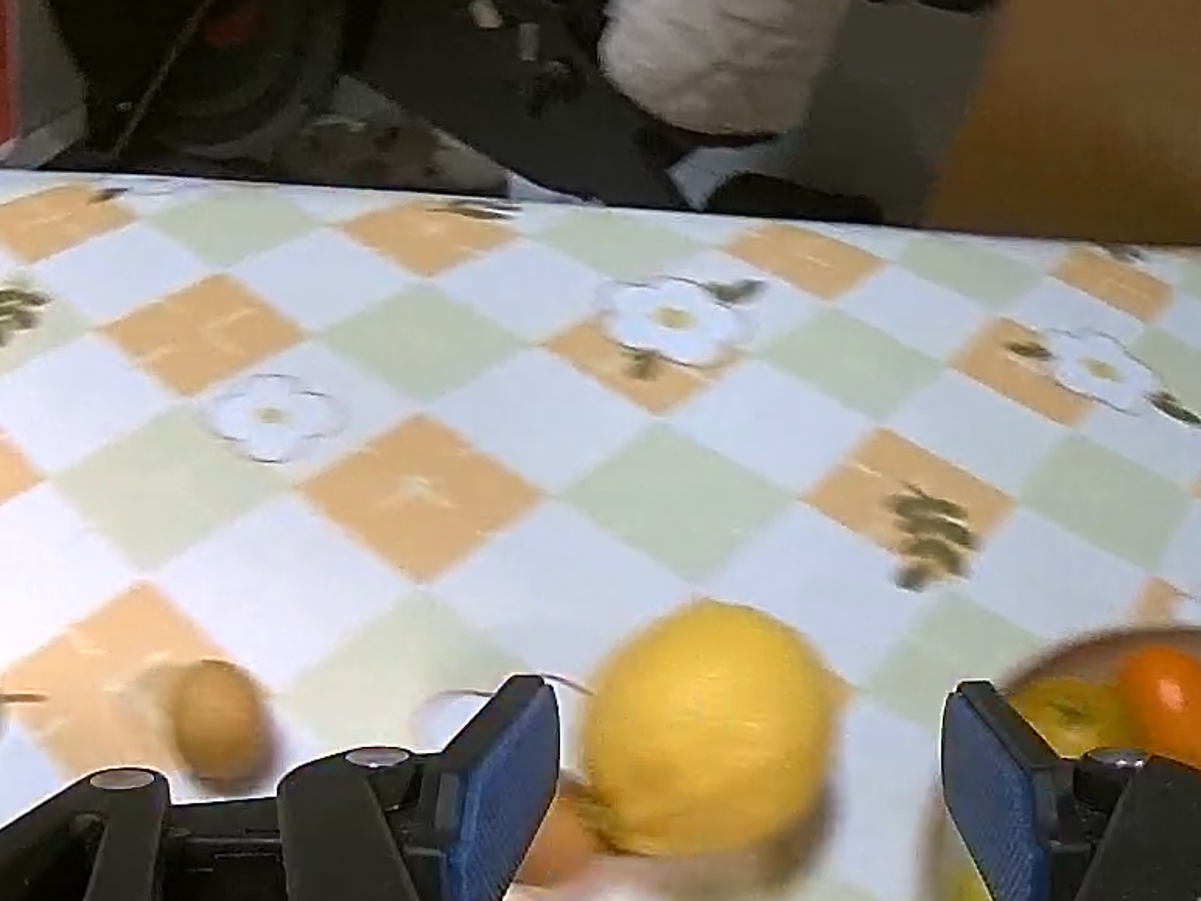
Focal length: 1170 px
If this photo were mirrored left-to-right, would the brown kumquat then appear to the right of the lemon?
yes
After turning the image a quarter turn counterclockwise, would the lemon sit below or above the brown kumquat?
above
